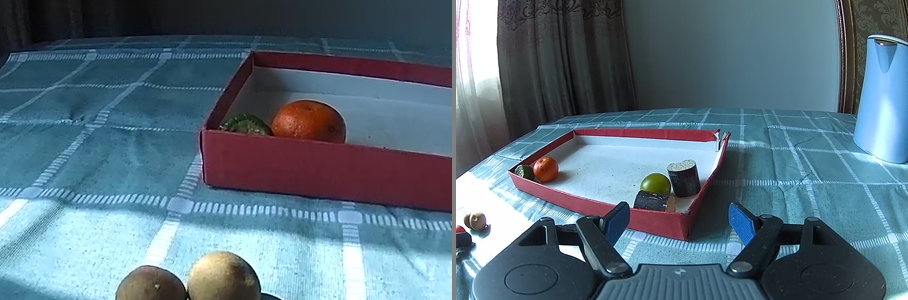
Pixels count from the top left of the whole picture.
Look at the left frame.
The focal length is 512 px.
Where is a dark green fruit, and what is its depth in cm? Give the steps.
Location: (244, 124)
Edge pixels: (224, 121), (268, 125)
Span in the image = √((268 - 224)² + (125 - 121)²) = 44 px
Physical span ≈ 2.5 cm
Depth = focal length × physical span / span in the image = 512 × 2.5 / 44 = 29.1 cm
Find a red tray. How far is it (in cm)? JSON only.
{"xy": [408, 183], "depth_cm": 24.9}
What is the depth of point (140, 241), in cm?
24.2
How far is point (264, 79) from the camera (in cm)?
41.7
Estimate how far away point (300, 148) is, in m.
0.254
